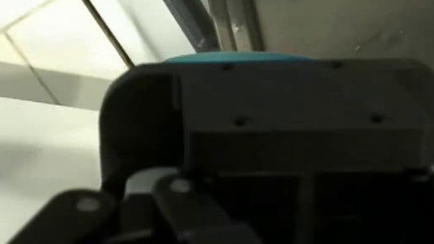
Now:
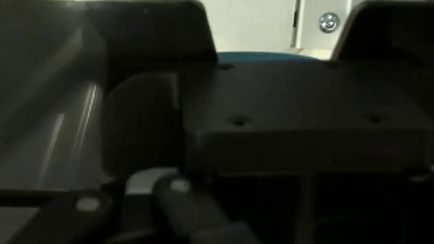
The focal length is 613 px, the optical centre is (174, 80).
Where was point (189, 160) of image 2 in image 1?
on the gripper
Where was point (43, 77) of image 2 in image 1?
out of view
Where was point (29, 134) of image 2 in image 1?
out of view
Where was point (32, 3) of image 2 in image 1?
out of view
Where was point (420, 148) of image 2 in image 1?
on the gripper
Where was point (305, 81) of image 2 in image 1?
on the gripper
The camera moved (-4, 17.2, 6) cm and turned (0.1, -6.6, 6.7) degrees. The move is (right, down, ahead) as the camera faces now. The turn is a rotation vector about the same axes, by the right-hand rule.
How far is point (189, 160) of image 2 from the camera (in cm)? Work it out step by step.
In image 1: it moves with the camera, so can't triangulate
Depth: about 13.8 cm
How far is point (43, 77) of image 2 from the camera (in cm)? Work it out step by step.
In image 1: out of view, so can't triangulate
Depth: about 17.5 cm
